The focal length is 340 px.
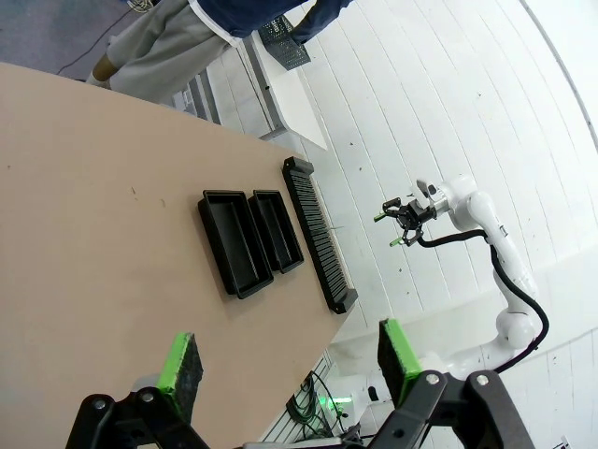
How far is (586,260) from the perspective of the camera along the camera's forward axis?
1.548m

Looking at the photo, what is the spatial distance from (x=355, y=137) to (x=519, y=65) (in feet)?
4.106

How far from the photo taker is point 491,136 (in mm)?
1808

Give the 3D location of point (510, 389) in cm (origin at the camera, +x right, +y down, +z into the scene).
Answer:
(137.8, 104.3, 171.2)

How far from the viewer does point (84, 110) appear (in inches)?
14.87

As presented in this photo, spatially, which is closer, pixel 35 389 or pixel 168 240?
pixel 35 389

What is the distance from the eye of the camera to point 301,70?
7.266 ft

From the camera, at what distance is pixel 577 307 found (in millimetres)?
1556

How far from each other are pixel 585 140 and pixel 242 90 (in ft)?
8.225

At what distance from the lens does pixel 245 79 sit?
2434 mm

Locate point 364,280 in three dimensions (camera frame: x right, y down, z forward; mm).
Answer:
(431, 333, 2149)

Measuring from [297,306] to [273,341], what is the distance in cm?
16.1

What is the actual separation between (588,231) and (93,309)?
239.4cm

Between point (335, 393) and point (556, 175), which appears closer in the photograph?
point (335, 393)

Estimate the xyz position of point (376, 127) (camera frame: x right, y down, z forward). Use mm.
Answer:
(501, -652, 2079)

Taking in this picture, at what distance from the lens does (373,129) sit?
2.085m

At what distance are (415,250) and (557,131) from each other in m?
1.246

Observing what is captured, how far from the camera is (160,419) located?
3.33 inches

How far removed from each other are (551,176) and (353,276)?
1461mm

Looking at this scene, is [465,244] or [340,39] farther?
[340,39]

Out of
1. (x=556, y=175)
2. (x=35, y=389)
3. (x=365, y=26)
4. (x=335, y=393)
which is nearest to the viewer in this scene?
(x=35, y=389)

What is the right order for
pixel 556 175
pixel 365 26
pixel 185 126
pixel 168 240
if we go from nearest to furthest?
pixel 168 240, pixel 185 126, pixel 556 175, pixel 365 26

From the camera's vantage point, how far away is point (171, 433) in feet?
0.260
